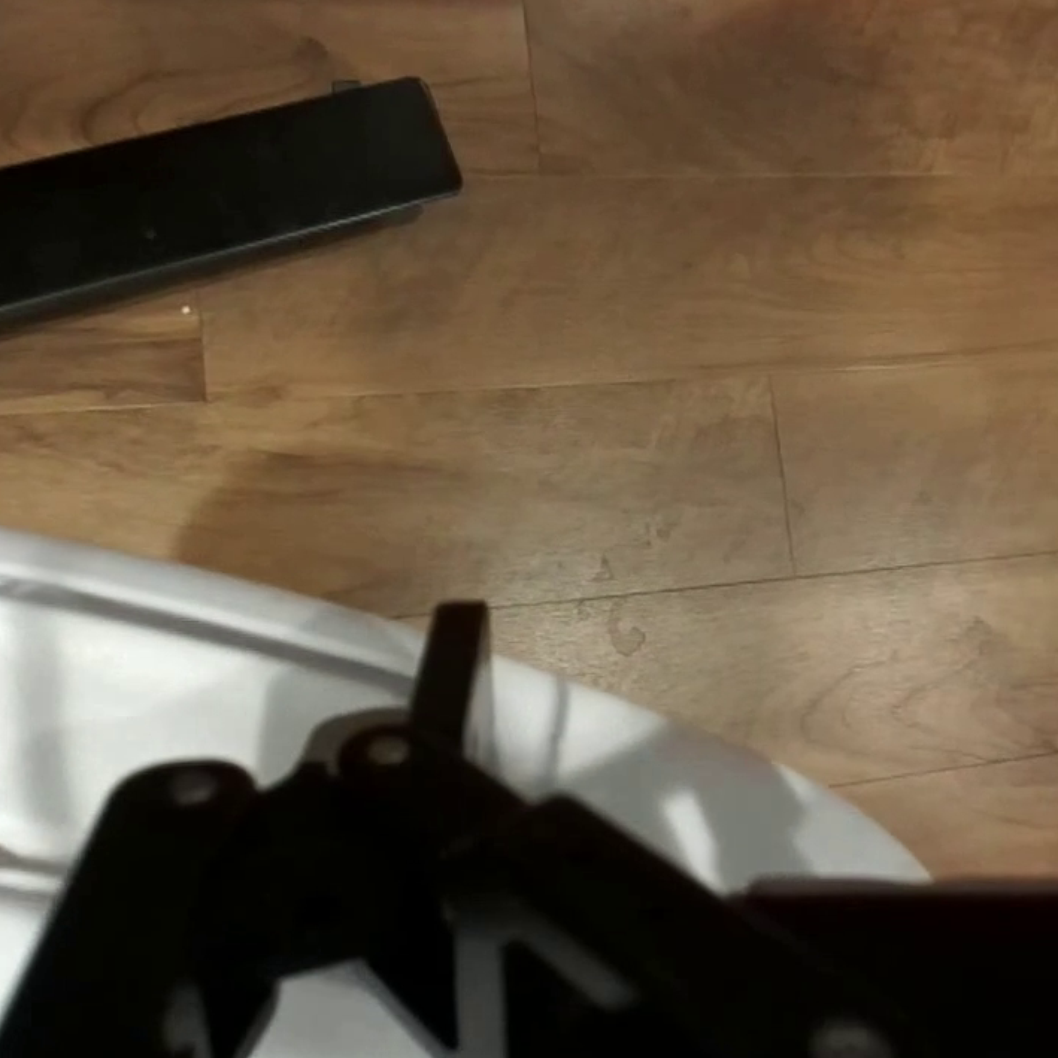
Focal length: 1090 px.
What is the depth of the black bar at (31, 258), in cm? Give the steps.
True span: about 8.5 cm
Endpoints: (7, 167), (46, 311)
Apparent span = sqrt((46 - 7)^2 + (311 - 167)^2) = 149 px
Depth = focal length * true span / apparent span = 1090 * 8.5 / 149 = 62.2 cm
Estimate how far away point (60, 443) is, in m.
0.69
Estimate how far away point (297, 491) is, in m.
0.72
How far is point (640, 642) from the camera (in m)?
0.76
